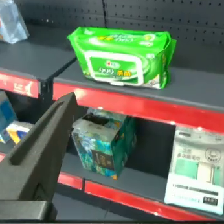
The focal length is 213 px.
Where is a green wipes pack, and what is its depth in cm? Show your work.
Location: (121, 55)
Endpoints: (76, 55), (170, 60)
Size in pixels = sqrt((170 - 76)^2 + (60 - 55)^2) = 94 px
True size ≈ 18.2 cm
Distance from the camera = focal length * true size / size in pixels = 213 * 18.2 / 94 = 41.2 cm
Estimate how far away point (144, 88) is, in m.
0.429
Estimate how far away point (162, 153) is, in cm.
76.6
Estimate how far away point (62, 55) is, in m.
0.532
